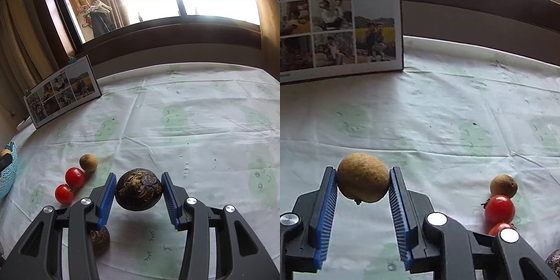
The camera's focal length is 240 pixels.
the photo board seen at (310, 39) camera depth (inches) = 11.9
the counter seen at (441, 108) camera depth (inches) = 12.9
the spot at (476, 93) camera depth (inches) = 14.8
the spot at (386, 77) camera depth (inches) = 14.4
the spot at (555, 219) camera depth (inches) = 8.6
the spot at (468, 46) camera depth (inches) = 18.8
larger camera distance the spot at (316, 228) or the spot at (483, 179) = spot at (483, 179)
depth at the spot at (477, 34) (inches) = 29.2
